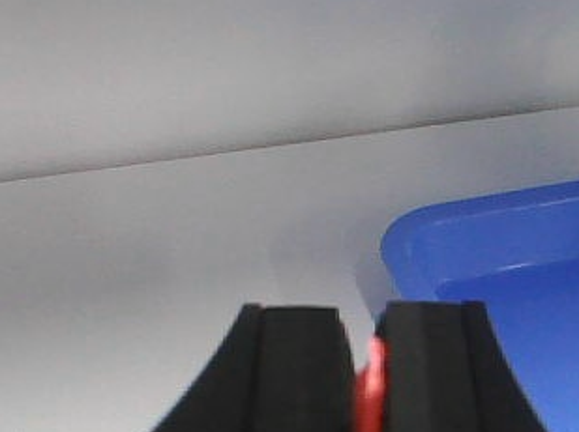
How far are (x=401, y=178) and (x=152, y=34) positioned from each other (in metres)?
0.16

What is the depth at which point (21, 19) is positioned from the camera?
1.624ft

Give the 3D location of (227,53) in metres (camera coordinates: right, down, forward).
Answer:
(-0.035, -0.093, 0.526)

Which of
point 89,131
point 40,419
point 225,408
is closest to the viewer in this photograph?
point 225,408

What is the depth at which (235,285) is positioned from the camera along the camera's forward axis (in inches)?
17.36

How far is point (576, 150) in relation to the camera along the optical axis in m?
0.53

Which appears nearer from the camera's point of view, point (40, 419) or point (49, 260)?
point (40, 419)

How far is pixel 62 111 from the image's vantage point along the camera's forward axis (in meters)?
0.53

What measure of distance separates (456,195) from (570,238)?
0.257ft

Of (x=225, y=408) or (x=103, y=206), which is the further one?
(x=103, y=206)

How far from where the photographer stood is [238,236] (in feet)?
1.56

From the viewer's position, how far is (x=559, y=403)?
36.1 cm

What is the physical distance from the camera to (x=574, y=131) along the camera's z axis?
0.55 m

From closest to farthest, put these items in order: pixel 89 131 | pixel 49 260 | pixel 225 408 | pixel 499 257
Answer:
1. pixel 225 408
2. pixel 499 257
3. pixel 49 260
4. pixel 89 131

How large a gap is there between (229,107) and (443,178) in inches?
5.23

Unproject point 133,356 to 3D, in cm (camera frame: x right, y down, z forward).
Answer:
(-6.5, 5.9, 40.6)

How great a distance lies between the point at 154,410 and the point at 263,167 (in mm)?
189

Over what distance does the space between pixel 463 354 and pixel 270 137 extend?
46.0 cm

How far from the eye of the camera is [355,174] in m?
0.52

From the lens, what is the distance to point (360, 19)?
530 millimetres

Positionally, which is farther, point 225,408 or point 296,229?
point 296,229

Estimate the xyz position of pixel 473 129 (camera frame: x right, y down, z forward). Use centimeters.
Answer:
(11.2, -5.2, 55.6)

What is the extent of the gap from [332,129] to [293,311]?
0.45 metres
